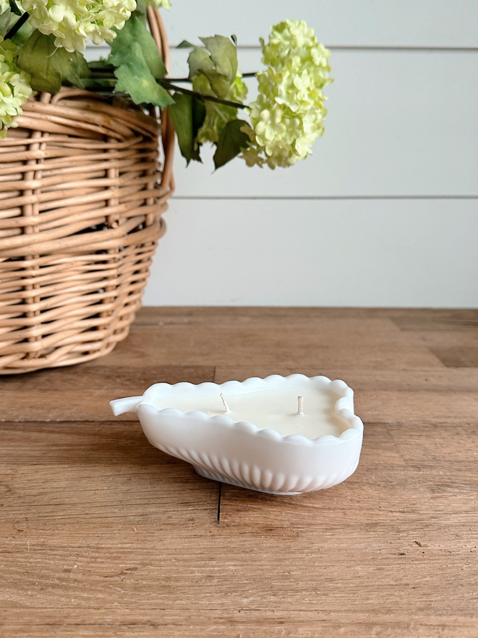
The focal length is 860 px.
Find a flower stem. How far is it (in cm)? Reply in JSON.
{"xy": [200, 95], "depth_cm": 64.6}
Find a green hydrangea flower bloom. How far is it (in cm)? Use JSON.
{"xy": [288, 96], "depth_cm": 60.2}
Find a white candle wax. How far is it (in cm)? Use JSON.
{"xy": [269, 410], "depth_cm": 53.0}
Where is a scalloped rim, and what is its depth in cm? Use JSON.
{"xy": [270, 384], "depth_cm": 56.4}
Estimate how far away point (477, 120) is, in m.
0.902
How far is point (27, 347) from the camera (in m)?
0.642
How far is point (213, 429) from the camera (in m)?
0.496
